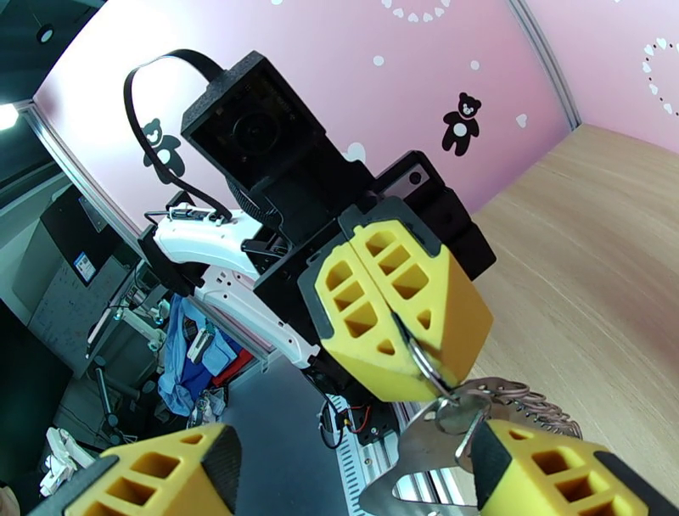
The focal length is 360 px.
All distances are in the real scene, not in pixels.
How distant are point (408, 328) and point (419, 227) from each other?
0.036 meters

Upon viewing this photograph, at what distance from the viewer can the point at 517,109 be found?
28.46 inches

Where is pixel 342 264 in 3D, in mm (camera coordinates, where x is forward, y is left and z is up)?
(128, 4, 2)

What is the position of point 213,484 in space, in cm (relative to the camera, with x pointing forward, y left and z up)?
(7.0, 3.4, -5.2)

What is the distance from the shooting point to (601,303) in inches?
16.09

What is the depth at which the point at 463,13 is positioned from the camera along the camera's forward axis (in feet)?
1.987

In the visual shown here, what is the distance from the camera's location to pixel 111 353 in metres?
2.587

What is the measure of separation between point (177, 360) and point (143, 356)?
240.7 centimetres

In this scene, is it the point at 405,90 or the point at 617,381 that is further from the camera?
the point at 405,90

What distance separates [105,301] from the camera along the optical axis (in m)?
2.694

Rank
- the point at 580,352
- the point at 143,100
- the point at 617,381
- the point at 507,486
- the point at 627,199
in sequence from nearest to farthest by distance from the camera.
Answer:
1. the point at 507,486
2. the point at 617,381
3. the point at 580,352
4. the point at 627,199
5. the point at 143,100

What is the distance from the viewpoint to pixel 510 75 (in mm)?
683

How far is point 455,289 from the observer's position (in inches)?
3.89

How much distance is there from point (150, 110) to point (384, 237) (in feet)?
2.281

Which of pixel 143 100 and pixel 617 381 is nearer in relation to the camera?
pixel 617 381

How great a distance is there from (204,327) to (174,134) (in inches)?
20.98

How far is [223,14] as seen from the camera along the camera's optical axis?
52.6 centimetres
